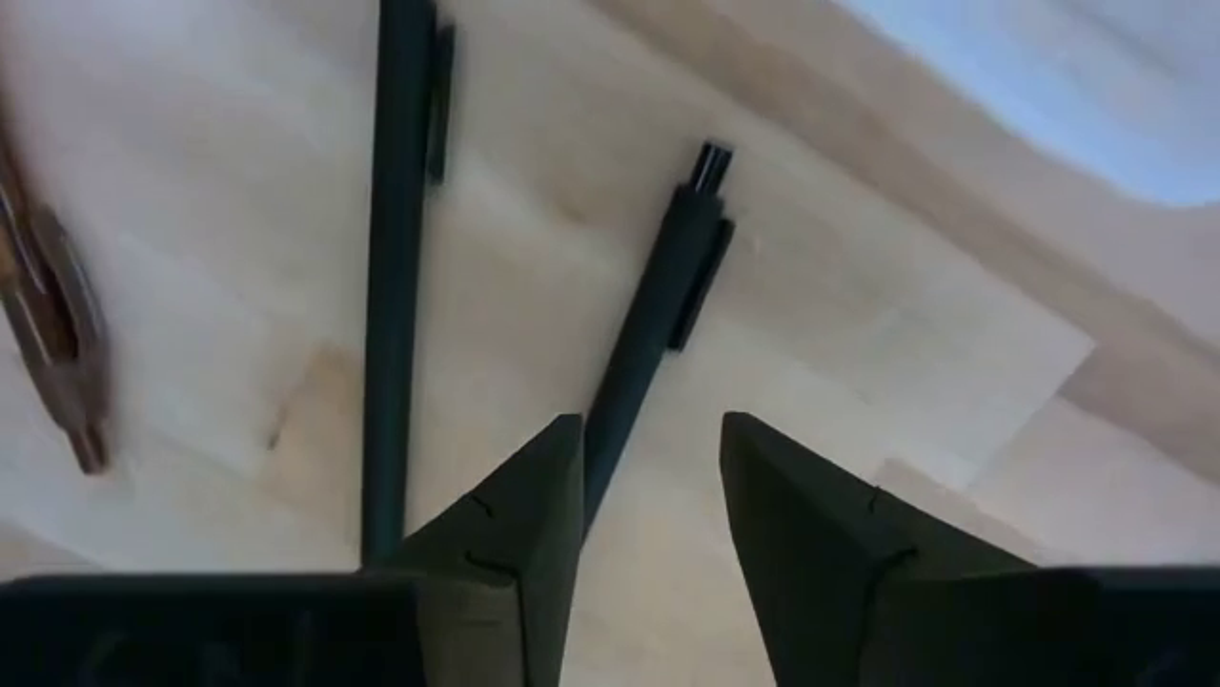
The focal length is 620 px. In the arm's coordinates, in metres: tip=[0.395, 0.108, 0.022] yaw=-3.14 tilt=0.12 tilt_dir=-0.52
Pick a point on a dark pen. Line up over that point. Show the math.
Dark pen: at (44, 285)
Spot straight below the gripper: (670, 388)
Gap right in the picture ≈ -0.136 m
Gap up in the picture ≈ 0.022 m
Picture right, in the arm's axes = (cos(yaw), sin(yaw)) = (cos(-3.14), sin(-3.14)) = (-1.000, -0.002)
Picture up, in the arm's axes = (-sin(yaw), cos(yaw)) = (0.002, -1.000)
Move = gap right × picture right + gap up × picture up = -0.136 × (-1.000, -0.002) + 0.022 × (0.002, -1.000) = (0.136, -0.022) m
Goal = tip + move = (0.395, 0.108) + (0.136, -0.022) = (0.531, 0.086) m
Distance to move = √(0.136² + (-0.022)²) = 0.138 m
Lined up before the move (within 0.02 m)? 0.138 ≥ 0.02, so no
